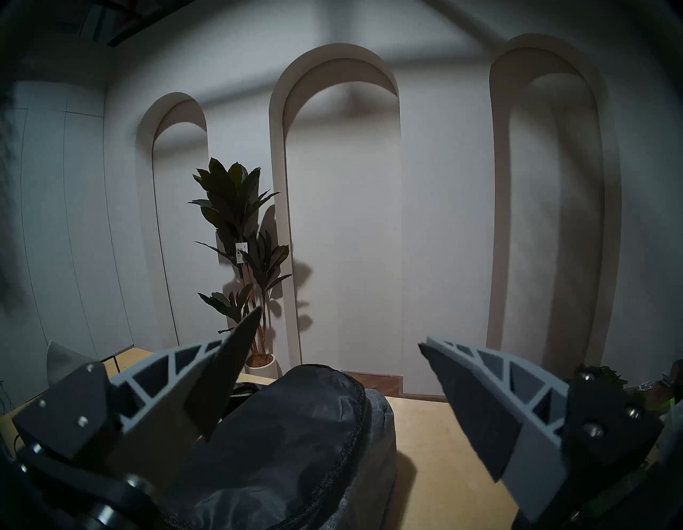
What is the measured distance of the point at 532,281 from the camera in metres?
1.507

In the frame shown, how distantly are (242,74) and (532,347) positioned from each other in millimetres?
2634

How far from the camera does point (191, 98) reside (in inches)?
69.61

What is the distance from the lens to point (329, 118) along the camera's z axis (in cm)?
164.7

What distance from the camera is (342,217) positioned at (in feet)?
5.736

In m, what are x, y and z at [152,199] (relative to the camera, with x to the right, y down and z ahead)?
(-1.604, -0.564, 2.070)

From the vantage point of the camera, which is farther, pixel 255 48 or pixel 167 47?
pixel 167 47

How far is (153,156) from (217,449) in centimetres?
258.5

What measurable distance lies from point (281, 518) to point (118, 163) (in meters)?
2.724

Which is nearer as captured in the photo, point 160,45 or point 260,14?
point 260,14

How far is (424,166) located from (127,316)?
9.328 ft

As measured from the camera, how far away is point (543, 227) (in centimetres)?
143.7

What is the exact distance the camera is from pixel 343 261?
1807mm

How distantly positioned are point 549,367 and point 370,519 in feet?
6.515

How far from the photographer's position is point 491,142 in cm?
126.9

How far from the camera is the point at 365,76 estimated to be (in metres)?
1.538

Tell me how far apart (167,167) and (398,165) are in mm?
1869

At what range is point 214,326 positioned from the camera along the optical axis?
2176mm

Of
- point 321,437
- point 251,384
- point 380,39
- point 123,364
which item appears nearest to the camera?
point 321,437

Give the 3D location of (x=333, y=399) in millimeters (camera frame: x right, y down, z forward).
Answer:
(-5, 169, 316)

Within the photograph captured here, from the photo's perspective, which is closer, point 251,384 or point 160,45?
point 251,384

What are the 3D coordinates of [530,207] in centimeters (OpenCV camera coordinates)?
(115.9, -34.4, 143.9)

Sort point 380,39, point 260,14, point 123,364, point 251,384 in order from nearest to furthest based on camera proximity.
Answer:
point 251,384 < point 123,364 < point 380,39 < point 260,14
